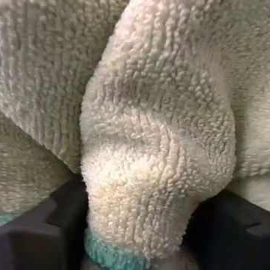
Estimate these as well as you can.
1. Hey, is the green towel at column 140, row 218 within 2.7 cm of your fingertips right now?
No.
